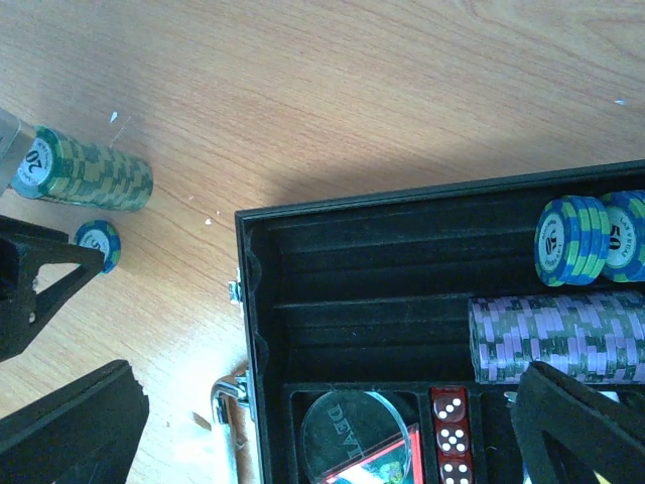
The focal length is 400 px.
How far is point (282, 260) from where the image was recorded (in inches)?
9.13

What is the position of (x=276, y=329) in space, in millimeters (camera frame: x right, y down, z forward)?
(-26, 49, 218)

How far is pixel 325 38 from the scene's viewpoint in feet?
0.768

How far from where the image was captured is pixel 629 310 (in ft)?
0.539

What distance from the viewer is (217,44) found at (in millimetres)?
253

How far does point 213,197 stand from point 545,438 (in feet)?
0.723

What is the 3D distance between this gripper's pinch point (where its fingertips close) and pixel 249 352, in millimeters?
124

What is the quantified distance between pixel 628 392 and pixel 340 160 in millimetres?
182

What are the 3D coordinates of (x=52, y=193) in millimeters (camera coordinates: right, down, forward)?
(-143, -25, 206)

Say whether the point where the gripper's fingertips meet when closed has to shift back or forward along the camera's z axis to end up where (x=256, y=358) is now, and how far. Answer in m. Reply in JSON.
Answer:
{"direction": "forward", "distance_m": 0.113}

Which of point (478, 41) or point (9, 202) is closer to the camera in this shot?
point (478, 41)

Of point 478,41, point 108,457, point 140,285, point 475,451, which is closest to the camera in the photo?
point 108,457

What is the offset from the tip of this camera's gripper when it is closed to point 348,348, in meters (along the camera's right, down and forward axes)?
(0.013, 0.026, 0.126)

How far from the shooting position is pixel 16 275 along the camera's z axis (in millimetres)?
194

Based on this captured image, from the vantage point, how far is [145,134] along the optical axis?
0.268 metres

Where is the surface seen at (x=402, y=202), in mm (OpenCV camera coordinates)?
(39, -19, 193)

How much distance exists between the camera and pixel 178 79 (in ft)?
0.855

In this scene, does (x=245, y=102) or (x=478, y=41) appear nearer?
(x=478, y=41)

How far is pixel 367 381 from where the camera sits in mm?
204

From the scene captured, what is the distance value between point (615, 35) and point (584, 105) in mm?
36

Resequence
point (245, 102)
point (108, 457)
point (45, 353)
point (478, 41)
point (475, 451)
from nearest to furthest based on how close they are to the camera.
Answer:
point (108, 457), point (475, 451), point (478, 41), point (245, 102), point (45, 353)

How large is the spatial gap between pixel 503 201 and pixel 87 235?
26.9 centimetres

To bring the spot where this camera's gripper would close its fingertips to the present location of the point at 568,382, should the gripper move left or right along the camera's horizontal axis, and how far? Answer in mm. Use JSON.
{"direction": "right", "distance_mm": 47}

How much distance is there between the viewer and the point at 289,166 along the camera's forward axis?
0.240 metres

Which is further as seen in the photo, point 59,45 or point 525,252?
point 59,45

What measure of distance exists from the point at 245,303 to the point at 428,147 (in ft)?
0.432

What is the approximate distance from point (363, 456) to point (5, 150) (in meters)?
0.224
